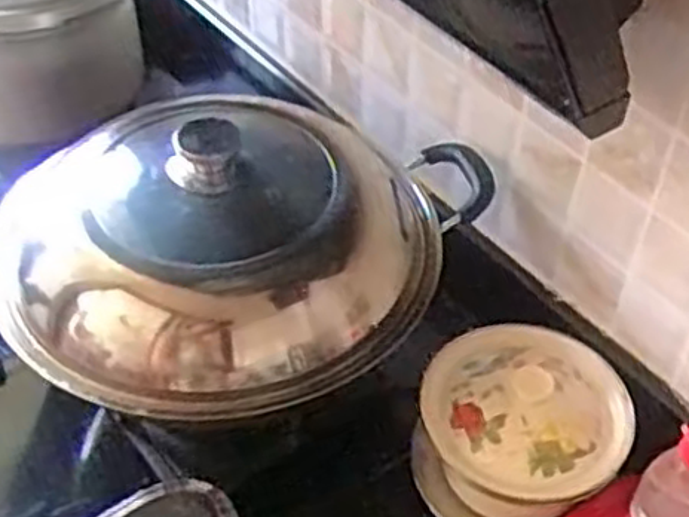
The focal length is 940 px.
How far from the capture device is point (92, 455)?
3.541 ft

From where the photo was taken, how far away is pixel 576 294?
33.85 inches

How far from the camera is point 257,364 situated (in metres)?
0.749

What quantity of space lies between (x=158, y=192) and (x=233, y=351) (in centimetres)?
13.6

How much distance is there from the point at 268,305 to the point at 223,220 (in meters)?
0.075

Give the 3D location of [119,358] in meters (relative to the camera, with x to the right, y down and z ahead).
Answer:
(-0.178, 0.082, 0.771)

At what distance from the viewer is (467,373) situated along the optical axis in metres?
0.826

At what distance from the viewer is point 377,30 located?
965mm

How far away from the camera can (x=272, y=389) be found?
707mm

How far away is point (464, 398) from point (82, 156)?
385mm

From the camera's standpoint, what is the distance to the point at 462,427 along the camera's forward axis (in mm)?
778

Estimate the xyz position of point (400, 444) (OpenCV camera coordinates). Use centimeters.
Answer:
(5.4, 17.8, 88.8)

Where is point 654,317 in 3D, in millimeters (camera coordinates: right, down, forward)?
(266, 51, 784)

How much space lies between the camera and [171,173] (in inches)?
29.53

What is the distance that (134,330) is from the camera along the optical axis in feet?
2.461

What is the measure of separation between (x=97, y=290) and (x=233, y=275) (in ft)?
0.396

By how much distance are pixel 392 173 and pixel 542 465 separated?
301 mm

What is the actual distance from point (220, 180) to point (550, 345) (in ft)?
1.063
